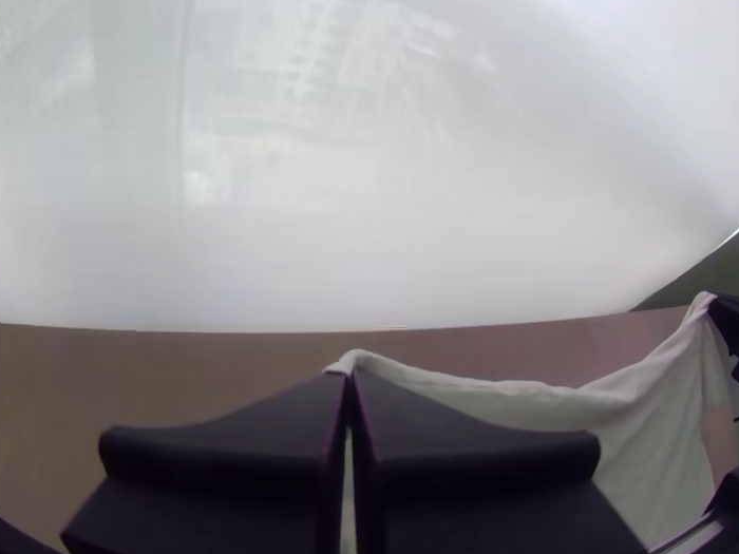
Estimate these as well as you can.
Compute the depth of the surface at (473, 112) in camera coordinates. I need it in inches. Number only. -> 12.3
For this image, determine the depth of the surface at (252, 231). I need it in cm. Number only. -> 34.4
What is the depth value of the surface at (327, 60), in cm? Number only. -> 25.1
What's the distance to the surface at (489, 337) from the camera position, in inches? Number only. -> 10.1
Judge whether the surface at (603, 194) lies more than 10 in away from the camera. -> Yes.
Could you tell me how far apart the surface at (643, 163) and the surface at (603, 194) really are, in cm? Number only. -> 9.2
